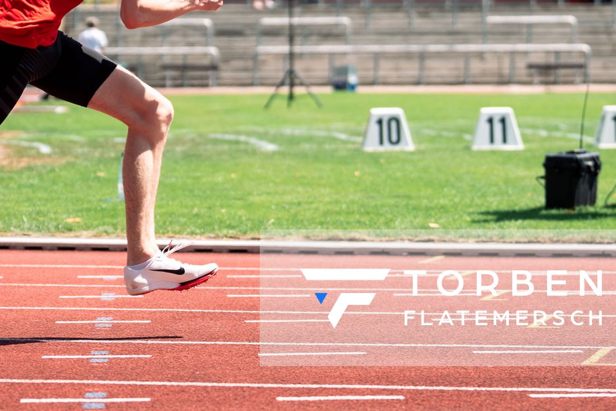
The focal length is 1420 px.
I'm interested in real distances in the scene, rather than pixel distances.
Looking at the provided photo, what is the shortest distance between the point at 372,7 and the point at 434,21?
258cm

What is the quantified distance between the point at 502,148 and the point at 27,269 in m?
8.96

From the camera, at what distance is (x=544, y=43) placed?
1641 inches

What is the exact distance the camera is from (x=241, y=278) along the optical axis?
23.4ft

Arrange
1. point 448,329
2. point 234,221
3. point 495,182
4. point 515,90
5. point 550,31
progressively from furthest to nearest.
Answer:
point 550,31 → point 515,90 → point 495,182 → point 234,221 → point 448,329

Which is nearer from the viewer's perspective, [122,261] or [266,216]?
[122,261]

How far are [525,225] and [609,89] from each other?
27781 millimetres

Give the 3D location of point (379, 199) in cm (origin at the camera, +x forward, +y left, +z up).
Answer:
(1081, -54, 5)

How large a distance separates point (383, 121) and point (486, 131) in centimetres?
117

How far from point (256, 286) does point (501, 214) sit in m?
3.27

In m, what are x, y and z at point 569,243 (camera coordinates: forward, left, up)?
(8.22, -1.50, -0.21)

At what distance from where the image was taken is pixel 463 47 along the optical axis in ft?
127

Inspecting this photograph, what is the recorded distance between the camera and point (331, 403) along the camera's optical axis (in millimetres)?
4503

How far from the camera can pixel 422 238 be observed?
8366 mm

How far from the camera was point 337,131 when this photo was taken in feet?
64.0

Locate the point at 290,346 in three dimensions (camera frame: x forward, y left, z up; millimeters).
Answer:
(5428, 68, -536)

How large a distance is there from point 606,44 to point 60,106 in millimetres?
20229

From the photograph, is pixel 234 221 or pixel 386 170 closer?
pixel 234 221

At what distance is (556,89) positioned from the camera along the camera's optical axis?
36.0 m

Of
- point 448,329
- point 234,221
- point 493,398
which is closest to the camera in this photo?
point 493,398

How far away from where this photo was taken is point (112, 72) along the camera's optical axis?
19.0 ft

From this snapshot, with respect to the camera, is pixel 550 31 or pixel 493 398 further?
pixel 550 31

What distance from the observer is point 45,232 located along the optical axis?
8.88 meters
